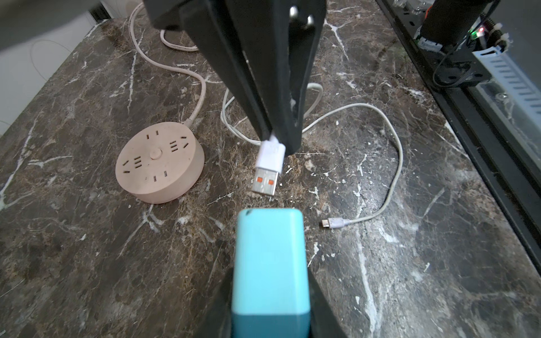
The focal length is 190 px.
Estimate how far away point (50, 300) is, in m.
0.20
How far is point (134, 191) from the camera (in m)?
0.21
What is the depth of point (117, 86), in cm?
36.2
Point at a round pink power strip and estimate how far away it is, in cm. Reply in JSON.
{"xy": [160, 161], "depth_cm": 22.9}
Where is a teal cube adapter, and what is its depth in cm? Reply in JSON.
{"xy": [271, 292], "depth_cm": 6.3}
